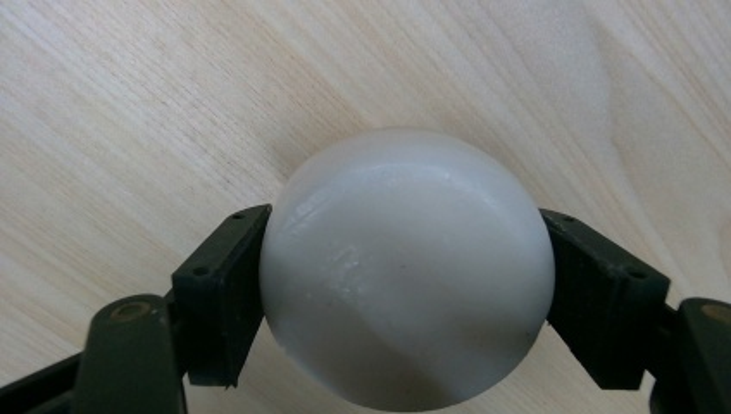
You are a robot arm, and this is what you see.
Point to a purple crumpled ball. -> This image doesn't seem to have a purple crumpled ball in it.
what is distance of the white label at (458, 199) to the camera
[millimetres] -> I can't see the white label here.
